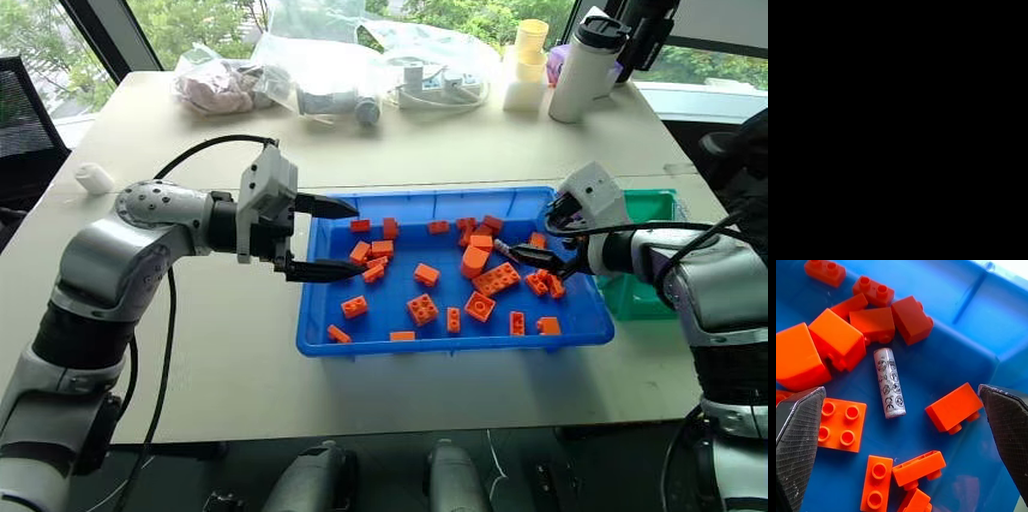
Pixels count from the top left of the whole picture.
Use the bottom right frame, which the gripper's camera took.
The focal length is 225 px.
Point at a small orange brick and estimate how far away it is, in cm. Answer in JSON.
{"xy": [953, 408], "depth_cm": 14.5}
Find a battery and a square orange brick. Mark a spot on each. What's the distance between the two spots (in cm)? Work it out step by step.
Battery: pixel (890, 382), depth ≈ 15.0 cm
Square orange brick: pixel (838, 341), depth ≈ 14.2 cm
Difference in the image plane ≈ 4.2 cm
Depth difference = 15.0 - 14.2 = 0.8 cm
Straight-line distance = √(difference in the image plane² + depth difference²) = √(4.2² + 0.8²) = 4.3 cm
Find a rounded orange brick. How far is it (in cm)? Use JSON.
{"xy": [789, 359], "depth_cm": 13.1}
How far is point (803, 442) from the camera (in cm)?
7.5
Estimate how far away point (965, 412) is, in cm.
14.4
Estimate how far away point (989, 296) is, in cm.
13.7
